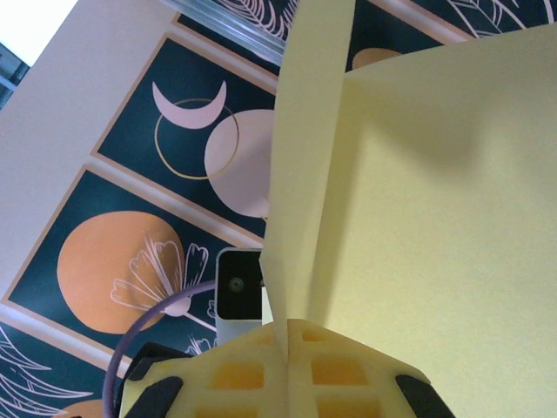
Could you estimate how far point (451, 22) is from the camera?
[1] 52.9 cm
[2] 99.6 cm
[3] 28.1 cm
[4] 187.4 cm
1
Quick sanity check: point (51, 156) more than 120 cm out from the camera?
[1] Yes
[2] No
2
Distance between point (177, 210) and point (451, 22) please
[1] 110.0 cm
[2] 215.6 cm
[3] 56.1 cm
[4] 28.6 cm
3
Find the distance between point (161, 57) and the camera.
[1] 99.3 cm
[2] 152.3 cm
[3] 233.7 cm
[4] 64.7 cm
4
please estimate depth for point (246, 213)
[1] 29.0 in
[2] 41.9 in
1
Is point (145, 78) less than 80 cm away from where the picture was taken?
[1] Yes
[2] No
1
